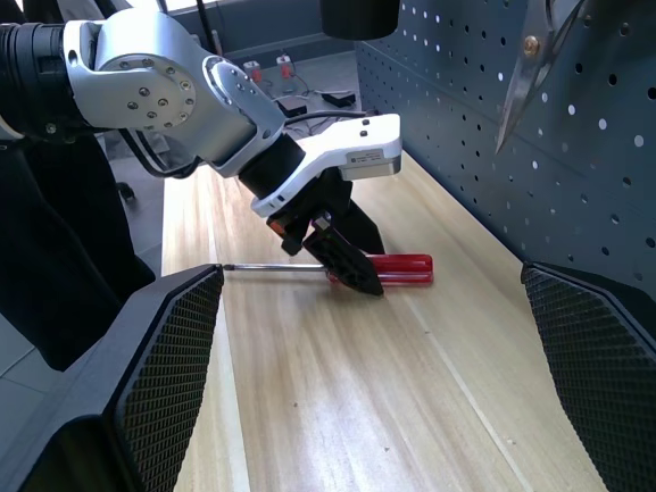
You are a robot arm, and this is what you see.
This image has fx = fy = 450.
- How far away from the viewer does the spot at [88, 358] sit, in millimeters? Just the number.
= 65
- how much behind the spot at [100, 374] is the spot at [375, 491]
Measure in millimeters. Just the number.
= 178
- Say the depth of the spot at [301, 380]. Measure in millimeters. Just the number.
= 301
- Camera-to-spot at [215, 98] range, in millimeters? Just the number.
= 261
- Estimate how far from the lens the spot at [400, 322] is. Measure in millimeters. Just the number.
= 327
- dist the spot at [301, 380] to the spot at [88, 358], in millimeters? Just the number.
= 248
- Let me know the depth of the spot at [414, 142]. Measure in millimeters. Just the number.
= 502
